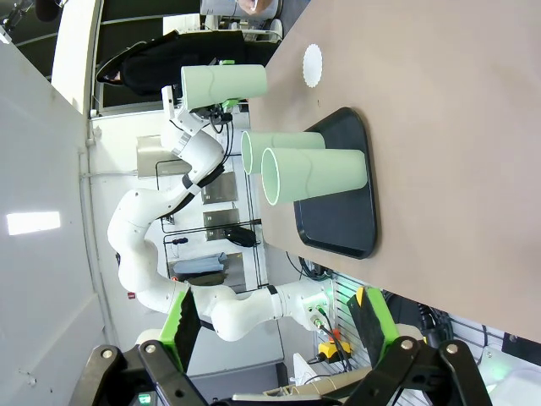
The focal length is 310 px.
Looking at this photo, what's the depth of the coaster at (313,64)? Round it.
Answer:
Roughly 0.61 m
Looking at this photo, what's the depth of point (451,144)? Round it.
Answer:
Roughly 0.31 m
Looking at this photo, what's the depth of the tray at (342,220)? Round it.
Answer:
Roughly 0.58 m
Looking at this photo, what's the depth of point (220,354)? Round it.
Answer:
Roughly 4.27 m
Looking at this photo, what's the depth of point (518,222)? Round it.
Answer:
Roughly 0.23 m
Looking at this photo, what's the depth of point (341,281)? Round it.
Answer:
Roughly 0.90 m
